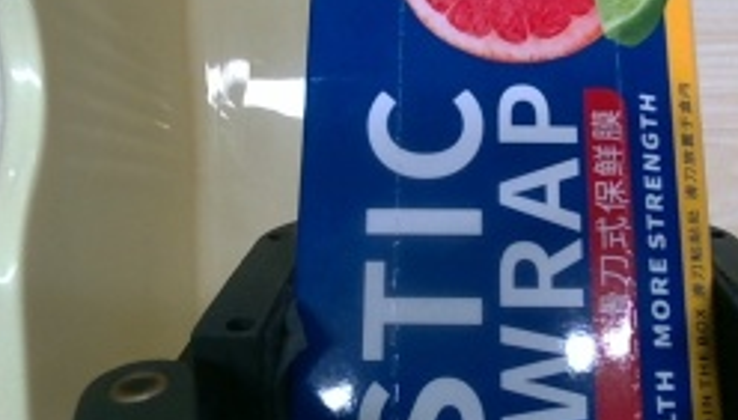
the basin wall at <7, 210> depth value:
0.155 m
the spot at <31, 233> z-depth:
0.157 m
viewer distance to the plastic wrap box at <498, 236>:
0.082 m
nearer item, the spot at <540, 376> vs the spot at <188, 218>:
the spot at <540, 376>
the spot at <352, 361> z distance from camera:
0.080 m
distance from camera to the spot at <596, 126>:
0.084 m
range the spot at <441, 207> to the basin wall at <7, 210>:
0.116 m
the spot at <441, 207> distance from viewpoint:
0.083 m
